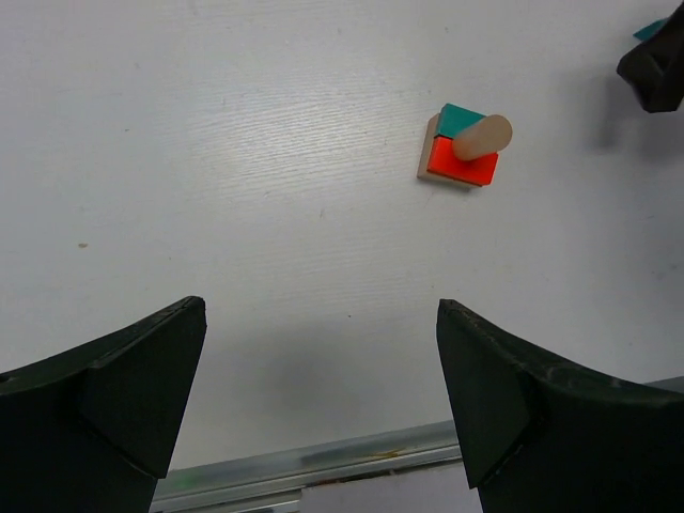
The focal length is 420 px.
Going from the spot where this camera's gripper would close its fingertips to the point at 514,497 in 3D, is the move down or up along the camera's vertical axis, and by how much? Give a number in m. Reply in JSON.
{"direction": "down", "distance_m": 0.033}

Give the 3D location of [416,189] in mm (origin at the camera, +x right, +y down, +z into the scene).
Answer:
(71, -61, 362)

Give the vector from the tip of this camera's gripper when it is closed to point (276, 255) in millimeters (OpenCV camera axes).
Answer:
(-44, -21, 208)

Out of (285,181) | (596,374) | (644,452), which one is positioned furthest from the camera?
(285,181)

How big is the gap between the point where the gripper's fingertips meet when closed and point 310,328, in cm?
22.1

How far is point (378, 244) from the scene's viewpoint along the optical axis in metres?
0.363

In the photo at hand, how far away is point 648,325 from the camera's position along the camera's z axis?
0.389 m

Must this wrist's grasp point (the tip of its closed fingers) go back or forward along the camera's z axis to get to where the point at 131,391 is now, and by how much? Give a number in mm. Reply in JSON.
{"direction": "back", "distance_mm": 52}

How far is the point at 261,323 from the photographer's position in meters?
0.362

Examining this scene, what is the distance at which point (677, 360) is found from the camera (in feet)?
1.294

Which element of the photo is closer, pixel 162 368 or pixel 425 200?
pixel 162 368

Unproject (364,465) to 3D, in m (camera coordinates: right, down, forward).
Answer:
(0.029, 0.189, 0.385)

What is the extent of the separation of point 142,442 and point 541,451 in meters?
0.090

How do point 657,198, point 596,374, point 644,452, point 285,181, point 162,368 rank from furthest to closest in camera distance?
point 657,198
point 285,181
point 162,368
point 596,374
point 644,452

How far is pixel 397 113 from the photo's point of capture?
35.5 cm

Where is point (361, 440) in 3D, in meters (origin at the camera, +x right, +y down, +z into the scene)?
(0.025, 0.164, 0.381)

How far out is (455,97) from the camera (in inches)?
14.07

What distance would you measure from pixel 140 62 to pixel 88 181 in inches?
4.14

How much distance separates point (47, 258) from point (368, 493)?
345 millimetres

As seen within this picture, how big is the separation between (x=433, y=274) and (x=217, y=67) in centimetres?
25.1

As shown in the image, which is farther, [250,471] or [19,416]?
[250,471]

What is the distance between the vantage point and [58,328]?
1.146 ft

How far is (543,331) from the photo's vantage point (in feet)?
1.252

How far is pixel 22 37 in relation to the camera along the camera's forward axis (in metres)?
0.328

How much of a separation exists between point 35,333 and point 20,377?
33.4 cm

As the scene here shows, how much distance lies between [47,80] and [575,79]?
44.2 centimetres

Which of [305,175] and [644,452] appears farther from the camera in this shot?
[305,175]
